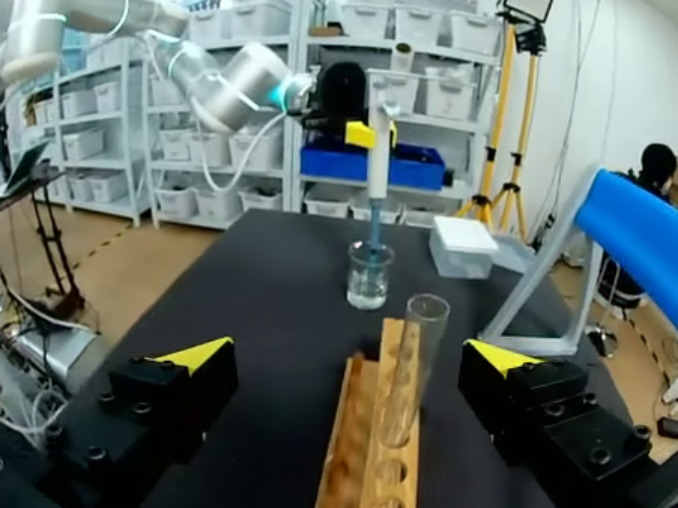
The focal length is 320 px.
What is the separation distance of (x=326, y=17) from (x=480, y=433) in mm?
2452

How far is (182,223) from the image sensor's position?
2.382 m

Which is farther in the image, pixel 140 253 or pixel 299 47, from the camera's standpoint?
pixel 140 253

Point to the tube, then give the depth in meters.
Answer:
[412, 371], 0.156 meters

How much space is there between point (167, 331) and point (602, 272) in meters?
1.748

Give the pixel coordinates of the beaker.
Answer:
(372, 275)

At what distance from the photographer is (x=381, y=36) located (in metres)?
1.497

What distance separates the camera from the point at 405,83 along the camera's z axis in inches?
57.77

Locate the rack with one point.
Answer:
(367, 466)

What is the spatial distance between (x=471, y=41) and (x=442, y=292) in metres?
1.600

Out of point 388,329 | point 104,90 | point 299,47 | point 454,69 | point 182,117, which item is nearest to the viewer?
point 388,329

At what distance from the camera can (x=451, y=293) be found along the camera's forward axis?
505 millimetres

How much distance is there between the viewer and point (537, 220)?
7.365ft

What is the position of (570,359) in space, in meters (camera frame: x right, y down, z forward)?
(0.334, 0.162, 0.354)

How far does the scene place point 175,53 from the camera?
20.49 inches

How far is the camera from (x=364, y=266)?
0.422m

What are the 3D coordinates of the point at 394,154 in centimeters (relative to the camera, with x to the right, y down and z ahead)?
(38.6, -69.6, 211.5)

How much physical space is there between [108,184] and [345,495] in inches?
121.24

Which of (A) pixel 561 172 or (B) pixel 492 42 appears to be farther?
(A) pixel 561 172

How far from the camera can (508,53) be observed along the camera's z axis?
124.4 cm
